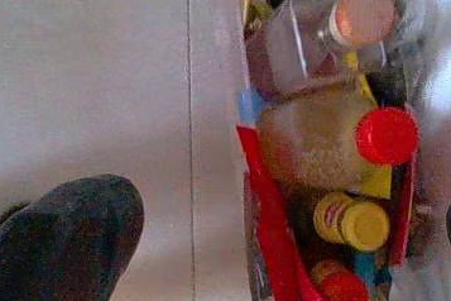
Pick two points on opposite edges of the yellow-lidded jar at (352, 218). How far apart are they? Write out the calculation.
Actual size ≈ 2.6 cm
Opposite edges: (344, 243), (358, 200)
Apparent size = sqrt((358 - 344)^2 + (243 - 200)^2) = 45 px
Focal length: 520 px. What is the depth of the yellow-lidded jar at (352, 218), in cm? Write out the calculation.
Distance = focal length * actual size / apparent size = 520 * 2.6 / 45 = 30.0 cm
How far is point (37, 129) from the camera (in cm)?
60.8
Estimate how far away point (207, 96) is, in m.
0.662
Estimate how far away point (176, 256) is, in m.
0.653
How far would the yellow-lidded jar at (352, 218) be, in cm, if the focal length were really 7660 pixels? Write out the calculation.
Distance = focal length * actual size / apparent size = 7660 * 2.6 / 45 = 442.6 cm
